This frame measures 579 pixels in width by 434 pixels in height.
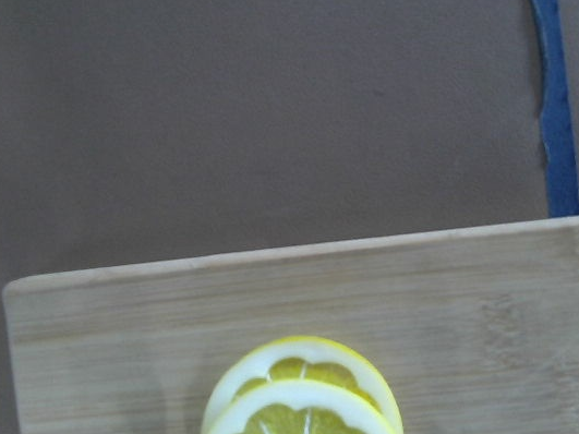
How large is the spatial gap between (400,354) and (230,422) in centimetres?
5.4

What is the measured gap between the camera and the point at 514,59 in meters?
0.165

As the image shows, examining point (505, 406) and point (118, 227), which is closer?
point (505, 406)

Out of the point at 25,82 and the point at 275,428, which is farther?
the point at 25,82

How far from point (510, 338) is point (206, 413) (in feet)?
0.304

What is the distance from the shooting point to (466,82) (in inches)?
6.54

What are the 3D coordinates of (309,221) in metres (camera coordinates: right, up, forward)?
(0.007, -0.002, 0.171)

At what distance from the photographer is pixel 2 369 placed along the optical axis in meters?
0.178

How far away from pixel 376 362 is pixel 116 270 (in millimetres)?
87

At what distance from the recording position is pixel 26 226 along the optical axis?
176 millimetres

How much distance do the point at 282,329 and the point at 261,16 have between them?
0.103 meters

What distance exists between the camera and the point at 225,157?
0.172 m

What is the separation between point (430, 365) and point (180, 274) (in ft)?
0.267

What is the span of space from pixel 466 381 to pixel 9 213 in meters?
0.162

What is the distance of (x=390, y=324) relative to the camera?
154 millimetres

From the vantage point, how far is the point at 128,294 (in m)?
0.159

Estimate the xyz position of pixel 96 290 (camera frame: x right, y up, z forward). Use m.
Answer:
(-0.061, -0.023, 0.159)

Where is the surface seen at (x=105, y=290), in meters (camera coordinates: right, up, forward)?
(-0.058, -0.023, 0.159)

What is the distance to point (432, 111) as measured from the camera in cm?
16.7

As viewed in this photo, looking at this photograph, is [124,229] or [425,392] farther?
[124,229]

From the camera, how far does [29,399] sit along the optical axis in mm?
161
